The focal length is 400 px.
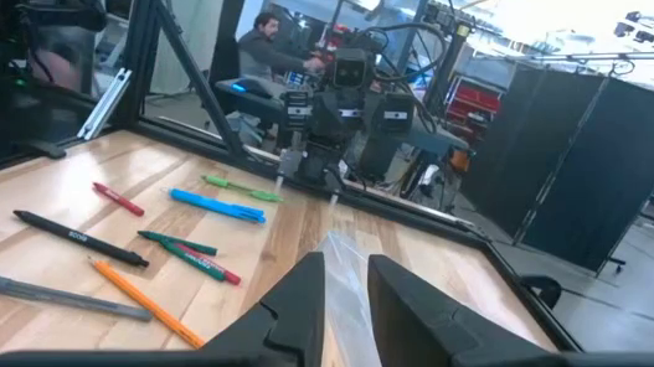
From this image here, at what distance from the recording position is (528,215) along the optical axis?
11.796ft

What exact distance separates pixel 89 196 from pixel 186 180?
0.164m

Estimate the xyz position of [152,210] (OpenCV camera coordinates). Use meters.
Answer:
(-0.218, 0.033, 0.491)

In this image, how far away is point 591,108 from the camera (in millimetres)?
3313

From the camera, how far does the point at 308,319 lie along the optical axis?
0.068m

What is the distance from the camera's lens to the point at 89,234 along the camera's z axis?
397mm

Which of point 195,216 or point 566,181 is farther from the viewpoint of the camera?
point 566,181

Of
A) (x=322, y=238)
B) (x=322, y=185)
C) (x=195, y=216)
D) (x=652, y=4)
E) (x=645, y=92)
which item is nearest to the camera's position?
(x=195, y=216)

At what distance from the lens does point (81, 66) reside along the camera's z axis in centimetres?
80.8

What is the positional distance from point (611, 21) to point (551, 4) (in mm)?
552

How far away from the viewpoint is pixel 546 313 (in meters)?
0.581

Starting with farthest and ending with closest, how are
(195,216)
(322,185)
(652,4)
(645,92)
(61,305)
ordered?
(652,4) → (645,92) → (322,185) → (195,216) → (61,305)

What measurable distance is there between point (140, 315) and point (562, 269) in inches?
154.49

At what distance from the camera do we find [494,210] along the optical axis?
13.038 feet

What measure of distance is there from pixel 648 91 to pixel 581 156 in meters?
0.654

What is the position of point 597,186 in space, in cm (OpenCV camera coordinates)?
(226.2, 2.9, 345.8)

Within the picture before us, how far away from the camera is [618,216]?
11.485ft

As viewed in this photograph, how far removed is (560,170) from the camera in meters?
3.454

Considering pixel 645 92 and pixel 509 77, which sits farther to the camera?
pixel 509 77

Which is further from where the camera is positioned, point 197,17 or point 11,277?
point 197,17

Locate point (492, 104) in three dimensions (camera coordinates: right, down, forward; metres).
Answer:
(1.739, -0.829, 4.369)

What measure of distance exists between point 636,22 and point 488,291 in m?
4.520

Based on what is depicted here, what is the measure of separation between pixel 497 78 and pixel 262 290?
176.52 inches
